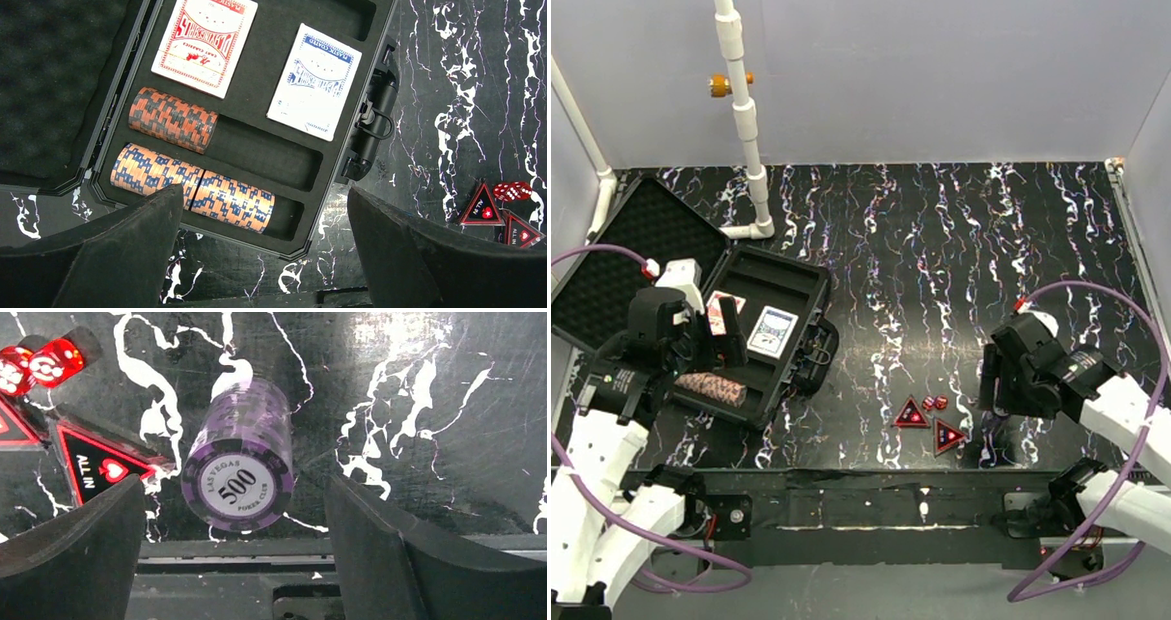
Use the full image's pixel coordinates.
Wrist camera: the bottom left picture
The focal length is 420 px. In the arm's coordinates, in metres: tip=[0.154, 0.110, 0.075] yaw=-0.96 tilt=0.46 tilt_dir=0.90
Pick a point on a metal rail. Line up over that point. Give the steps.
Metal rail: at (294, 578)
Spot straight below the gripper: (218, 478)
Offset right in the picture ≈ 0.032 m
Offset up in the picture ≈ -0.114 m
Picture right, in the arm's axes = (cos(yaw), sin(yaw)) = (cos(-0.96), sin(-0.96)) = (0.574, -0.819)
Picture up, in the arm's axes = (-sin(yaw), cos(yaw)) = (0.819, 0.574)
Move = offset right × picture right + offset up × picture up = 0.032 × (0.574, -0.819) + (-0.114) × (0.819, 0.574) = (-0.075, -0.092) m
Target = tip + move = (0.154, 0.110) + (-0.075, -0.092) = (0.079, 0.018) m
Length of the move = √((-0.075)² + (-0.092)²) = 0.119 m
Lined up to begin with (within 0.02 m)? 0.119 ≥ 0.02, so no
